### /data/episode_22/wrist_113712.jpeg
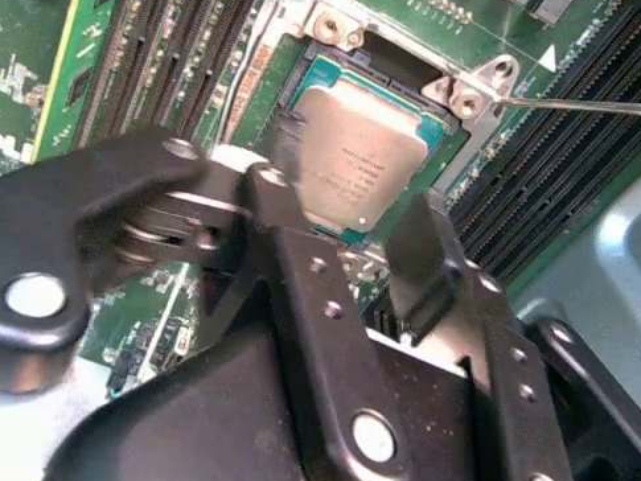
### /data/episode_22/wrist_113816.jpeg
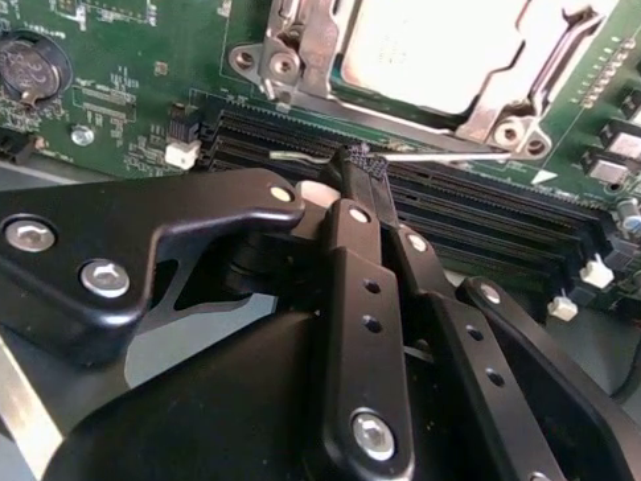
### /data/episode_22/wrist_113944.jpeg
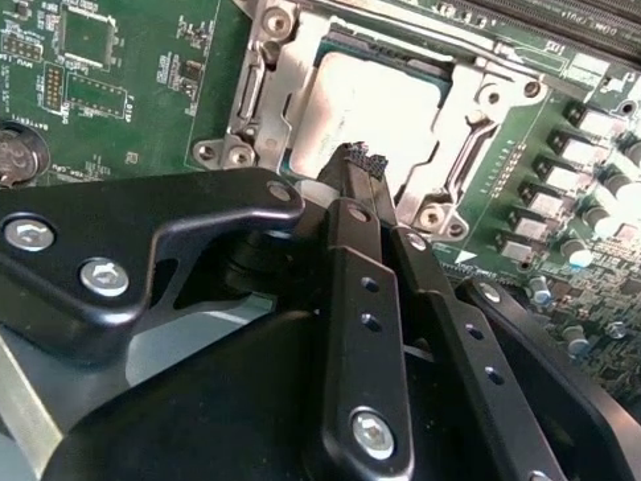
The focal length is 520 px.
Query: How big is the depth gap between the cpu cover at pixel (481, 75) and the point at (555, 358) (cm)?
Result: The cpu cover at pixel (481, 75) is 5.0 cm farther back.
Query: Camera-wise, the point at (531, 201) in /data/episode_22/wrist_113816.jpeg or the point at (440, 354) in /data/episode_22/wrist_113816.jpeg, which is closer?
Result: Going with the point at (440, 354) in /data/episode_22/wrist_113816.jpeg.
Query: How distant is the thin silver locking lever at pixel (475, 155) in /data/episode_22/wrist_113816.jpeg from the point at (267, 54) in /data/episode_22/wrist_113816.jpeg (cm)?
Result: Somewhere around 7.1 cm.
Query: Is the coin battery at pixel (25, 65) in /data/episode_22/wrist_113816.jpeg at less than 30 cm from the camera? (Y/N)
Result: Y.
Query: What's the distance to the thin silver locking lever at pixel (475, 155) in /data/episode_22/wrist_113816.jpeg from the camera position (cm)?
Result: That's 16.4 cm.
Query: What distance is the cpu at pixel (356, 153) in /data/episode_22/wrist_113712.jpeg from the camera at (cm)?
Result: Depth: 15.9 cm.
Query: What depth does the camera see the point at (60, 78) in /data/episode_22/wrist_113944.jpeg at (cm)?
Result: That's 17.0 cm.
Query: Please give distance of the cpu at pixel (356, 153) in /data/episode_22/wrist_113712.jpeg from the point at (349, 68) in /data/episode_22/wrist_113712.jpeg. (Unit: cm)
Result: Roughly 2.6 cm.
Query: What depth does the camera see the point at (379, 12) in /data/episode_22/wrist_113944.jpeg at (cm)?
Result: Somewhere near 15.2 cm.
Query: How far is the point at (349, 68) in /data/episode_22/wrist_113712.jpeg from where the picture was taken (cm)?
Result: About 14.7 cm from the camera.
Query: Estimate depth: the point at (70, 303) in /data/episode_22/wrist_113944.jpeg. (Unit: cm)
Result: Estimated at 6.7 cm.
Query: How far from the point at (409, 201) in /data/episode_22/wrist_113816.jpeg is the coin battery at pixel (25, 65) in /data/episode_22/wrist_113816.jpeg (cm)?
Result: Looks like 13.2 cm.
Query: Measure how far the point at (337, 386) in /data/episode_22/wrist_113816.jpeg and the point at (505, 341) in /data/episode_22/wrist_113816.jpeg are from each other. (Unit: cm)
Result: Just about 5.2 cm.
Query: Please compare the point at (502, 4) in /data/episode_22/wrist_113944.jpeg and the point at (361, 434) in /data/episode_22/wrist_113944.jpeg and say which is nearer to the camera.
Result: The nearer one is the point at (361, 434) in /data/episode_22/wrist_113944.jpeg.
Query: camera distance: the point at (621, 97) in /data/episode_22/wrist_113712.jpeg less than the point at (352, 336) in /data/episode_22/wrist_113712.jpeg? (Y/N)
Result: N.
